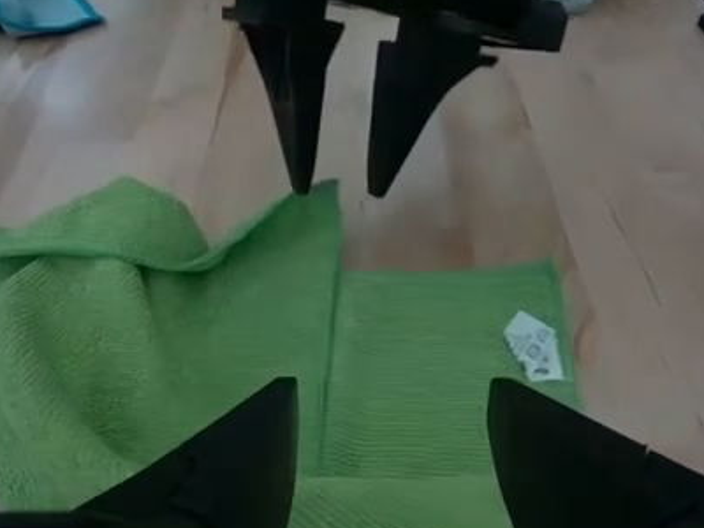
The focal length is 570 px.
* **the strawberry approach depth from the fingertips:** Not found
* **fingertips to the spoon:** Not in this picture
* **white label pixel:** (534, 347)
